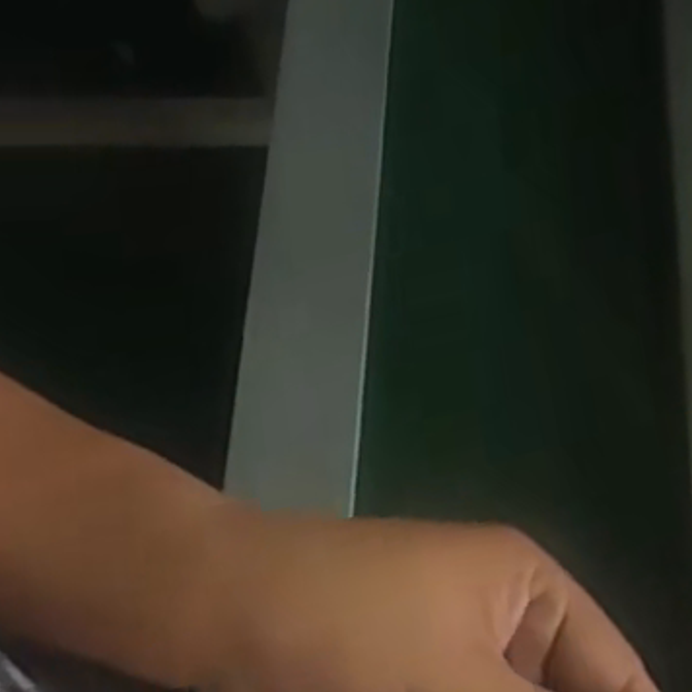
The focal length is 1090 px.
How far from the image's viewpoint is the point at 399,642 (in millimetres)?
252

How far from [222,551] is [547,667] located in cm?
8.5

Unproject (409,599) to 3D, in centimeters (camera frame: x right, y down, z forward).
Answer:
(1.5, 5.8, 25.7)

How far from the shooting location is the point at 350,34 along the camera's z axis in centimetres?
47.4

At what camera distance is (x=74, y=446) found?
0.312 m

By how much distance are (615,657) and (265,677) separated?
86 millimetres

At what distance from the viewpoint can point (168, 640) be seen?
0.283m

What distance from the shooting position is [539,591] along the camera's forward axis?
27.5cm

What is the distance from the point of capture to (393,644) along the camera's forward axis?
0.252 meters

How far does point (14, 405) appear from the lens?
0.324m

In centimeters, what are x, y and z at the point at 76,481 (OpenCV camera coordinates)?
(-7.2, 3.6, 30.4)

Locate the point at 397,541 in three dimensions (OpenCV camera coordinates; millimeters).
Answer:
(13, 47, 269)

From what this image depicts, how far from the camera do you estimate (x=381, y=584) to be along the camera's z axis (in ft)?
0.848

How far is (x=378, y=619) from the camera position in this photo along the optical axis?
254 mm
